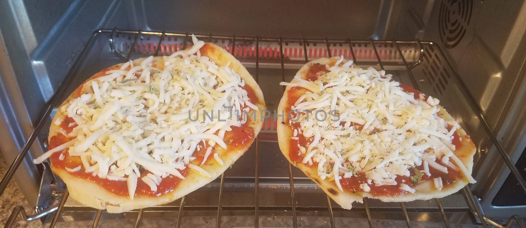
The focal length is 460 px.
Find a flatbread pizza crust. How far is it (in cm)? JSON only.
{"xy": [192, 178], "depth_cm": 34.0}
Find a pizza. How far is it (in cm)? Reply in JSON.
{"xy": [154, 127], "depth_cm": 35.1}
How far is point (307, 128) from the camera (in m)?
0.369
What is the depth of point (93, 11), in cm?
44.1
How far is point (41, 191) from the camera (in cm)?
37.7
